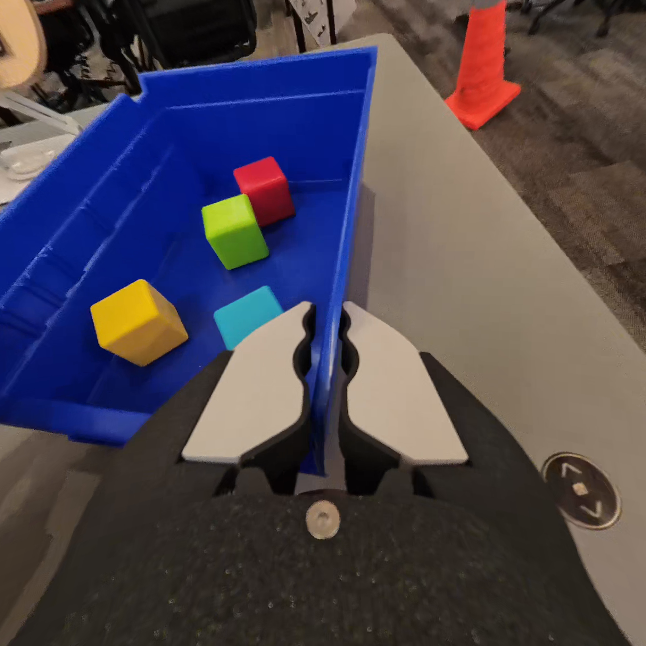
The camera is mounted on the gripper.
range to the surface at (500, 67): 4 ft
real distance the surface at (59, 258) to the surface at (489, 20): 6 ft
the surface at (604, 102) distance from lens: 5 ft
